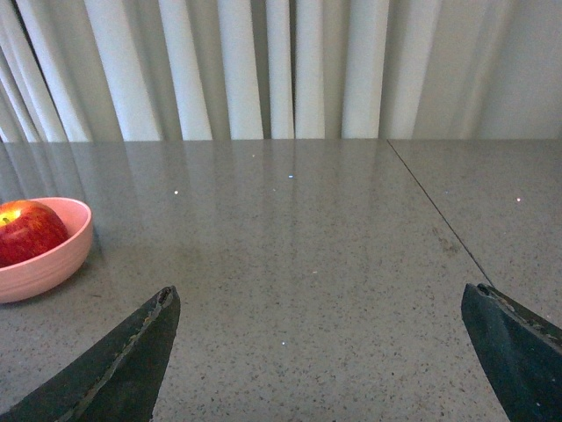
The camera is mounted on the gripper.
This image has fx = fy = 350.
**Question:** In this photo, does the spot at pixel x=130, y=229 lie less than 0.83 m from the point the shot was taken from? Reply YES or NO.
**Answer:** YES

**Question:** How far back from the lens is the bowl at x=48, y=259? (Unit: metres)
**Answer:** 0.289

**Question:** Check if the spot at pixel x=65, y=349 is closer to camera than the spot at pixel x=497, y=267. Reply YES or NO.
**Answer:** YES

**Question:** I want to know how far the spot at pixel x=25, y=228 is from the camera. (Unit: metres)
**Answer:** 0.310

